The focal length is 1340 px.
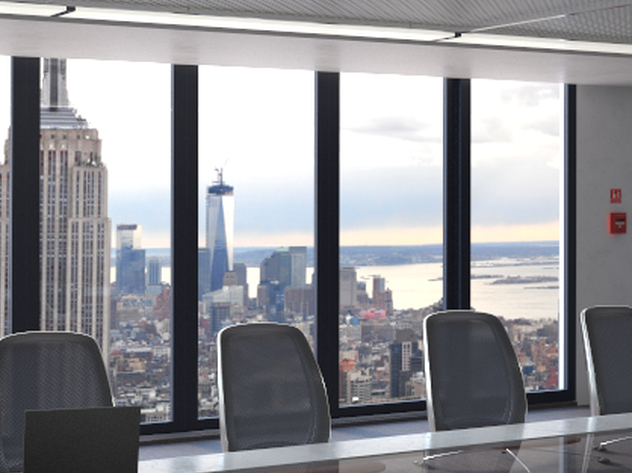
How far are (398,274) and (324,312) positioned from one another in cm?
71

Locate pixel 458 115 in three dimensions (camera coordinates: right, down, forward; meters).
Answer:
(1.08, -0.92, 10.28)

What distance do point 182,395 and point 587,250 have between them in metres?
3.68

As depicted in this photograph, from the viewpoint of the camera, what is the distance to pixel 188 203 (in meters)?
9.13

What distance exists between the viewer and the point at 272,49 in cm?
790

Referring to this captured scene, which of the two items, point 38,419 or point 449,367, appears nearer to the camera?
point 38,419

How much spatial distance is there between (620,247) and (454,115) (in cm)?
191

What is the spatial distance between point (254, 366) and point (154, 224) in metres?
3.83

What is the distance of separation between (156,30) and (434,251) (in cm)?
391

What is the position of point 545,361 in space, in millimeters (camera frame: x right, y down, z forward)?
(1788, 981, 10786)

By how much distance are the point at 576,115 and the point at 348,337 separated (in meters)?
2.69

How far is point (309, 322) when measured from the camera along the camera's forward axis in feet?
31.8

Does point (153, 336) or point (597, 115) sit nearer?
point (153, 336)

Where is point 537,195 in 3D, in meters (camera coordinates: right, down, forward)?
(1.73, -0.32, 10.69)

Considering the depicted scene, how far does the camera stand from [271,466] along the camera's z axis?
15.4ft

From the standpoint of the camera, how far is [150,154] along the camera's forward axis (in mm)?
8984

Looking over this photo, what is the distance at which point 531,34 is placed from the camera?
5176 millimetres

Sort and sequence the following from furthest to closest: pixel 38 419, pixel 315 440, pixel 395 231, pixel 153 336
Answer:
pixel 395 231, pixel 153 336, pixel 315 440, pixel 38 419

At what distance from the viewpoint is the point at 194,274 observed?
917cm

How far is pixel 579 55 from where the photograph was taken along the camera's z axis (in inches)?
330

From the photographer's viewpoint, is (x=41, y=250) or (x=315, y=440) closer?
(x=315, y=440)

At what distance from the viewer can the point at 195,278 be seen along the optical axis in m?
9.18

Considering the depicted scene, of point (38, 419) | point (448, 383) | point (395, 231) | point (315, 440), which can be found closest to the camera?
point (38, 419)
